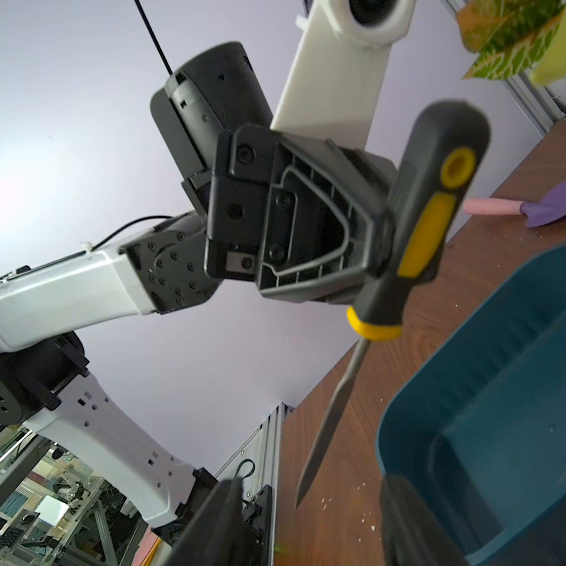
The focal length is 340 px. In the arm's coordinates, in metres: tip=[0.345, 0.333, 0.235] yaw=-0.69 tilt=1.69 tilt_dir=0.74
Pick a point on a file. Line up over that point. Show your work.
File: pixel (424, 221)
Spot straight below the gripper: below the image
Error right in the image ≈ 0.075 m
Error up in the image ≈ 0.016 m
Image right, in the arm's axes = (cos(yaw), sin(yaw)) = (cos(-0.69), sin(-0.69)) = (0.771, -0.637)
Image up, in the arm's axes = (-sin(yaw), cos(yaw)) = (0.637, 0.771)
Move = error right × image right + error up × image up = 0.075 × (0.771, -0.637) + 0.016 × (0.637, 0.771) = (0.068, -0.035) m
New position = tip + move = (0.345, 0.333) + (0.068, -0.035) = (0.413, 0.298) m
Distance to move = √(0.068² + (-0.035)²) = 0.076 m
Already lined up (within 0.02 m)? 0.076 ≥ 0.02, so no
